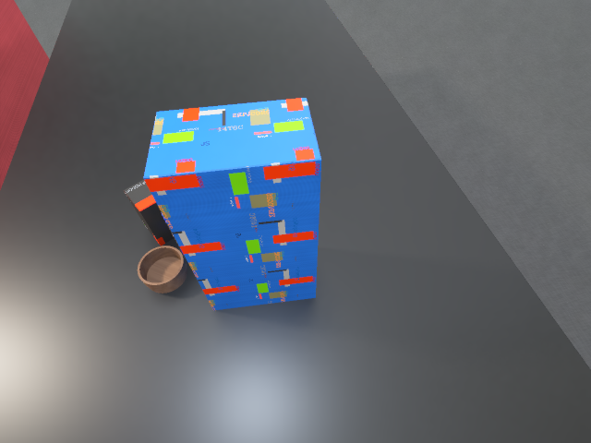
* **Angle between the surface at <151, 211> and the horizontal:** 90 deg
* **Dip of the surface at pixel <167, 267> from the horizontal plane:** 0 deg
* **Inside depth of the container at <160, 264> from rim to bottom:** 0.02 metres
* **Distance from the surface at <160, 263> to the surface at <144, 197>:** 0.08 metres
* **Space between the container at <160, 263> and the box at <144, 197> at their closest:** 0.02 metres
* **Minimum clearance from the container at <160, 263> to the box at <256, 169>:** 0.03 metres
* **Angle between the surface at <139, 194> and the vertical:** 90 deg
